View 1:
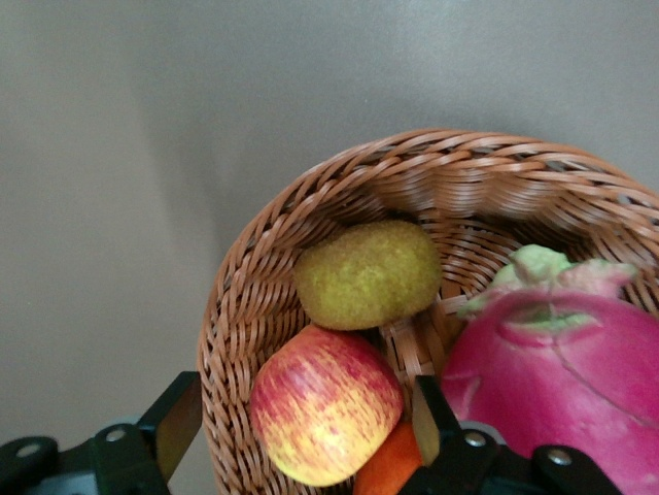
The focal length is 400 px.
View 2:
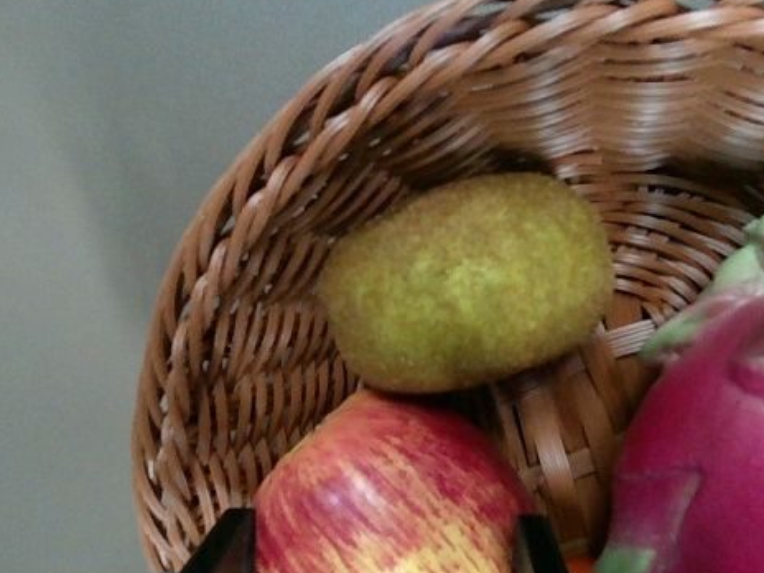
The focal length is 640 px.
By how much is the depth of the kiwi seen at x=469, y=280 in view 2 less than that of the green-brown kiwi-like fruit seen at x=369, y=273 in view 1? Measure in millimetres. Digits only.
38
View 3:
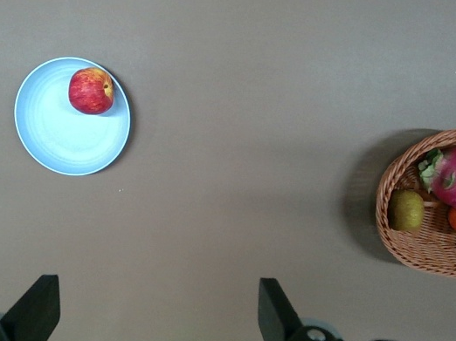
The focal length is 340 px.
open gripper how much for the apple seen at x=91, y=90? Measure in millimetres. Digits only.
69
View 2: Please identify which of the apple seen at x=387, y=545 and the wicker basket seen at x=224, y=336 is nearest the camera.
apple
